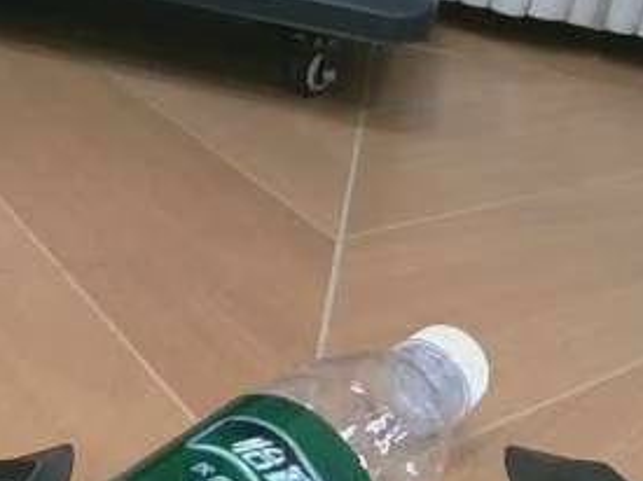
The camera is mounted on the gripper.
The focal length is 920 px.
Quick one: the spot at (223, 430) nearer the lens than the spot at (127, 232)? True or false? True.
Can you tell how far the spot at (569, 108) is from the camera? 29.3 inches.
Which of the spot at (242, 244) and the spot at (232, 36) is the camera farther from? The spot at (232, 36).
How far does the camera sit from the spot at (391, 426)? 10.1 inches.
